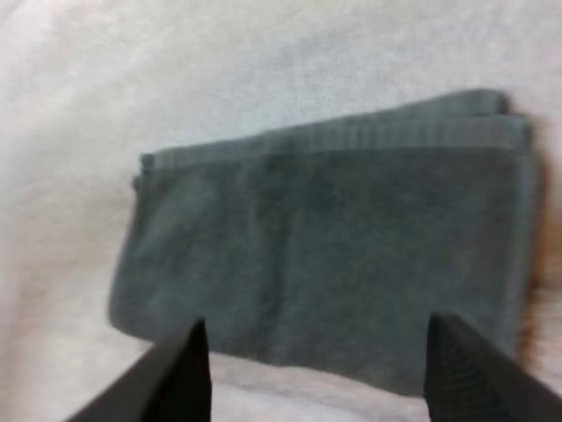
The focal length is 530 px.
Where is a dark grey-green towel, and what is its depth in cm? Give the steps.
Location: (317, 241)
Opposite edges: (307, 366), (343, 118)
Size in pixels = sqrt((343 - 307)^2 + (366 - 118)^2) = 251 px
Physical size ≈ 15.1 cm
Depth = focal length * physical size / size in pixels = 530 * 15.1 / 251 = 31.9 cm
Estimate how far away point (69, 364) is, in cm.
49.2
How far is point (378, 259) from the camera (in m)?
0.30
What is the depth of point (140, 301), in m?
0.43
